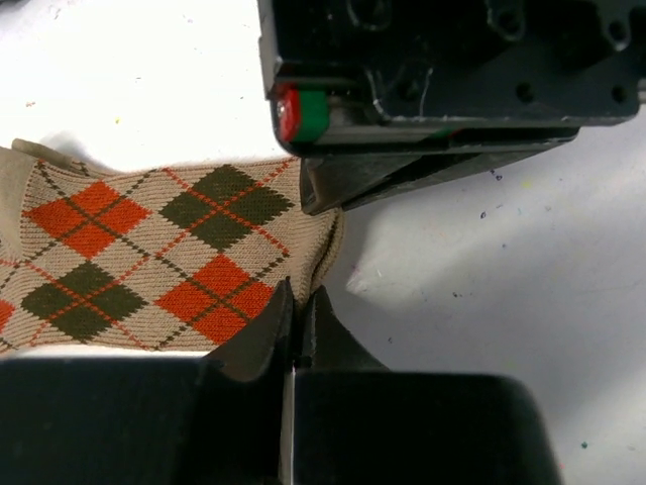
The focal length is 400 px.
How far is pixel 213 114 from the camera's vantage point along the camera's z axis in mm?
177

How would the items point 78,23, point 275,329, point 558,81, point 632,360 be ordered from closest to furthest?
point 558,81
point 275,329
point 632,360
point 78,23

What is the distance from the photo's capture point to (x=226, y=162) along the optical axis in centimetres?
17.3

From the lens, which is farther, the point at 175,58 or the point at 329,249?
the point at 175,58

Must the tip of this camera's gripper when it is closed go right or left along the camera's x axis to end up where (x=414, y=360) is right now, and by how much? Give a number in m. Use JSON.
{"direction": "right", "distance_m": 0.040}

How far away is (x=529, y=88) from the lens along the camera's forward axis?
0.205 ft

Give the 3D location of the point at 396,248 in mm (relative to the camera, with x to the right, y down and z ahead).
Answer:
(29, 1, 152)

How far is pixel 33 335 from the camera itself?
0.558 ft

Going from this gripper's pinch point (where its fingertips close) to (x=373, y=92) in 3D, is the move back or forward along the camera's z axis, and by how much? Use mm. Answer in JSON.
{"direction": "back", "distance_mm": 93}

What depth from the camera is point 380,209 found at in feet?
0.507

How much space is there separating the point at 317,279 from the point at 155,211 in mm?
78

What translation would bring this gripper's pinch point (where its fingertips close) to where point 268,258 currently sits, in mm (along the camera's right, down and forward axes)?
(-15, -13, 7)

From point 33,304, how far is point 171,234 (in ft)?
0.233

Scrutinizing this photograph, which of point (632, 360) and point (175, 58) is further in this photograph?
point (175, 58)

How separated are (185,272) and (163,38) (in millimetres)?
114

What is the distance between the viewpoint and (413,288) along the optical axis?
0.488 feet

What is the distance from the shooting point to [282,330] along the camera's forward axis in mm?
95

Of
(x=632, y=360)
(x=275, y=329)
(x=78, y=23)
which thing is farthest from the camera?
(x=78, y=23)

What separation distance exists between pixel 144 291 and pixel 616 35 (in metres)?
0.168

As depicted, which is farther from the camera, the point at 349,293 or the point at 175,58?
the point at 175,58

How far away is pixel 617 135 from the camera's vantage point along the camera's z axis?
137 millimetres

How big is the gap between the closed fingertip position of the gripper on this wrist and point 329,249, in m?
0.019

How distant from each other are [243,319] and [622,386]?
0.134 metres

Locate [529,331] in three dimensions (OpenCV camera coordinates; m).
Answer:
(0.073, 0.031, 0.138)

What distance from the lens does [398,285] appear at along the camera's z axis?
5.92 inches

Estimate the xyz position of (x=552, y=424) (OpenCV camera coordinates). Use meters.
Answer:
(0.079, 0.061, 0.133)
